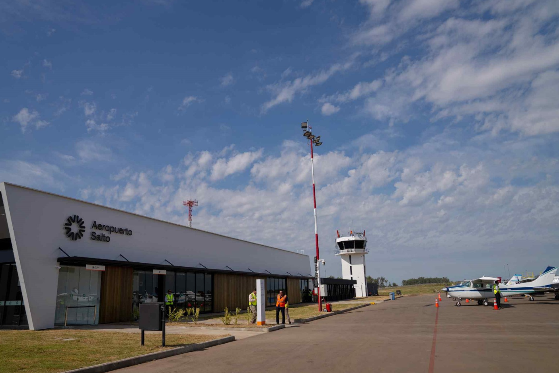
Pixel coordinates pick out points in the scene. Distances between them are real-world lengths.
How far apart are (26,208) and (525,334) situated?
19958mm

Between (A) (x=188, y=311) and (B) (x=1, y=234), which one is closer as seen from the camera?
(B) (x=1, y=234)

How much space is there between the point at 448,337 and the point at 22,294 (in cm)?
1641

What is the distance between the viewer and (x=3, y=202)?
53.6 ft

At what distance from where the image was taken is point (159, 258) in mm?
24703

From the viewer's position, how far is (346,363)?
360 inches

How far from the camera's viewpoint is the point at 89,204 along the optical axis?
20.2 metres

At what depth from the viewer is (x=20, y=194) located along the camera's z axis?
16781 mm

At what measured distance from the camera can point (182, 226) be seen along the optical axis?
90.5ft

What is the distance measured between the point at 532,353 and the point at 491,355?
40.3 inches

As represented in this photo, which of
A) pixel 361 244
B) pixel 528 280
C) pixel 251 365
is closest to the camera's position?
pixel 251 365

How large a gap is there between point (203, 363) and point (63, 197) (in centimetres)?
1284

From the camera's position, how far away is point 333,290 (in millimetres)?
53188

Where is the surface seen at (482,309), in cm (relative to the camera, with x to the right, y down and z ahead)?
(1402, 852, 2733)

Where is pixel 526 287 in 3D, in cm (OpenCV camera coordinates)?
(2315, 942, 3706)

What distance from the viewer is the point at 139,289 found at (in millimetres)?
22188

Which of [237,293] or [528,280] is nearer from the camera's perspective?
[237,293]

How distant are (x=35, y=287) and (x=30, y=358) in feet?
26.1

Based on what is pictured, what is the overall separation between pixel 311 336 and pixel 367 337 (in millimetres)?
2014

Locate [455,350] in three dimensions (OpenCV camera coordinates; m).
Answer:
(4.63, 4.34, 10.44)

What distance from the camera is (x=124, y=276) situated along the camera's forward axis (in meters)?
21.0

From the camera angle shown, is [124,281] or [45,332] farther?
[124,281]

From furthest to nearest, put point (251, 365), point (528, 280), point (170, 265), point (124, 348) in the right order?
point (528, 280)
point (170, 265)
point (124, 348)
point (251, 365)
